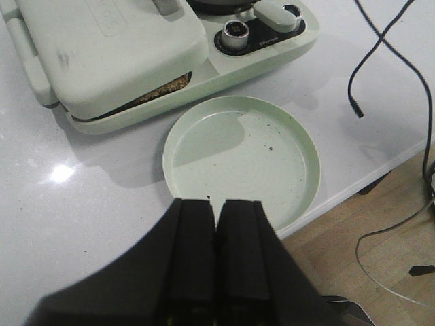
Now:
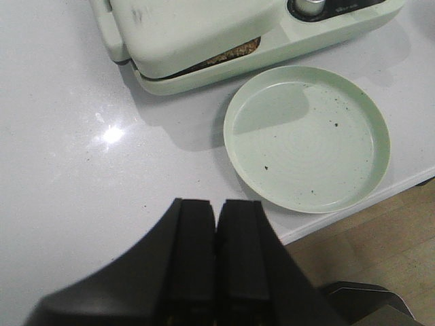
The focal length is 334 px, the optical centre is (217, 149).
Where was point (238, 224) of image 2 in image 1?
on the gripper
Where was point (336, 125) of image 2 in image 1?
[270, 149]
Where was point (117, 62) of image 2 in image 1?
[46, 106]
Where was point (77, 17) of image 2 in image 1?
[4, 61]
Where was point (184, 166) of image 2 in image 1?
[125, 204]
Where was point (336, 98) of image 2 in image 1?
[268, 124]
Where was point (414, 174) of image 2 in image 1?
[345, 188]
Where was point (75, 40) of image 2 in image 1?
[3, 85]
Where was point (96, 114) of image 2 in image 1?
[29, 160]
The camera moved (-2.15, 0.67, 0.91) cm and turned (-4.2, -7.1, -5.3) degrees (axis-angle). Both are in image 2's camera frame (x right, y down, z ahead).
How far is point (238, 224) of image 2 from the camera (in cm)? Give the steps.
Match in image 1: it moves with the camera, so can't triangulate
Estimated depth ≈ 9.8 cm
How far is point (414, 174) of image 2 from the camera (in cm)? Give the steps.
Match in image 1: (345, 188)
Lens distortion: small
With the camera's turn undone = (345, 188) rotated by (4.2, 7.1, 5.3) degrees = (391, 179)
Shift in x = 391 - 414 = -23 px
Pixels from centre = 391 - 217 = 174 px
Depth = (focal length · move right - pixels from centre · move ahead) / shift = (334 · (-2.15) - 174 · 0.91) / (-23) = (-718.1 - 158.34) / (-23) = -876.44 / (-23) = 38.1 cm
